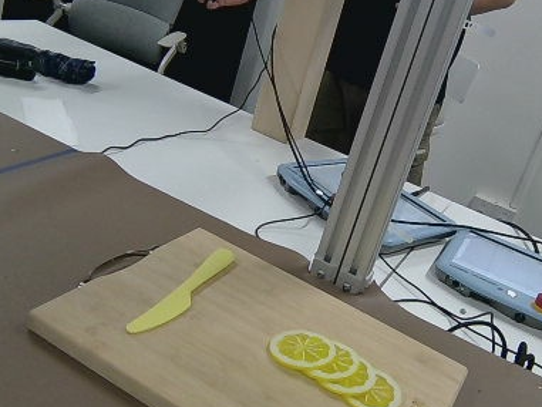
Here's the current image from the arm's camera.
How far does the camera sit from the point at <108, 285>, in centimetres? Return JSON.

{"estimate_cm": 61.2}

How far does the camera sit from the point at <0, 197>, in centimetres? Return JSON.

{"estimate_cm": 74.1}

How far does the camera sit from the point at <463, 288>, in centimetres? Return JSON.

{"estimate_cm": 100.5}

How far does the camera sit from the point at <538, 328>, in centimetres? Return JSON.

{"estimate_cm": 96.1}

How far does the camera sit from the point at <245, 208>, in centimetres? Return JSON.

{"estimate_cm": 109.8}

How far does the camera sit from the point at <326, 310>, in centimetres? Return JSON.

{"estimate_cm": 65.8}

